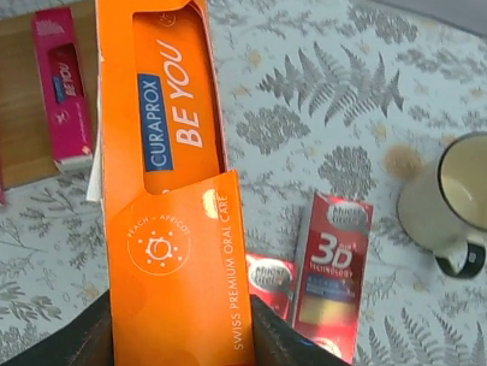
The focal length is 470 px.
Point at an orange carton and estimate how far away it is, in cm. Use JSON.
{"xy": [172, 199], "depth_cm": 12.3}
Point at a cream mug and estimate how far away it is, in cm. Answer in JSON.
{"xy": [480, 193], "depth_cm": 41.9}
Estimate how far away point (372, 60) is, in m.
0.514
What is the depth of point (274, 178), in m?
0.476
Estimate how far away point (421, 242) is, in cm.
45.0
